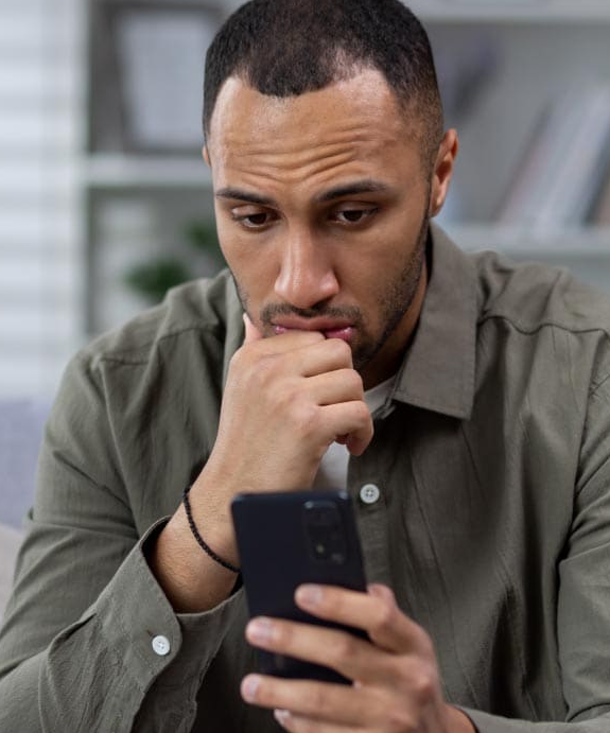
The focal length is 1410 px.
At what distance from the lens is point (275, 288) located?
125 cm

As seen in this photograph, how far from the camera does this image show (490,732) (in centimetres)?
100

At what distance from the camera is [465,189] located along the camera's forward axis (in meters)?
3.07

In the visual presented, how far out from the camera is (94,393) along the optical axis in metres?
1.43

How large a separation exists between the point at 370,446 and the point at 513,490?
0.14 m

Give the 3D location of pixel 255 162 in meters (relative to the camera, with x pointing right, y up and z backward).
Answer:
(-0.04, 0.18, -1.24)

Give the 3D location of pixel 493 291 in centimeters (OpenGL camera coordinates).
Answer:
(19, 8, -144)

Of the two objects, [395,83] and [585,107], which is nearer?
[395,83]

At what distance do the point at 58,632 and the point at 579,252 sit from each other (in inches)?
79.1

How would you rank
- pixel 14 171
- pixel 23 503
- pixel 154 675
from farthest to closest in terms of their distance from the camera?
pixel 14 171 > pixel 23 503 > pixel 154 675

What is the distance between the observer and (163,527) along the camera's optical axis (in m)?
1.19

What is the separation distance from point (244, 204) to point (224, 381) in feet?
0.76

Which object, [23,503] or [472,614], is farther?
[23,503]

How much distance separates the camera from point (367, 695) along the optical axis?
34.3 inches

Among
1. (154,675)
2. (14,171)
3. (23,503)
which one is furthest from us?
(14,171)

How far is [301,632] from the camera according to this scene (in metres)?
0.86

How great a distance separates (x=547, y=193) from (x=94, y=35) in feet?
3.34

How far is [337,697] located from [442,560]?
0.47 metres

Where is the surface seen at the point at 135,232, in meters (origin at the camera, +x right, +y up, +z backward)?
(-0.37, 0.29, -3.08)

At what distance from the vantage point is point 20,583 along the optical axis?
1.35m

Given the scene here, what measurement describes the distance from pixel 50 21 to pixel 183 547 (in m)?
1.97

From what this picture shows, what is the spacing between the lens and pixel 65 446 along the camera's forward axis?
1.41 m
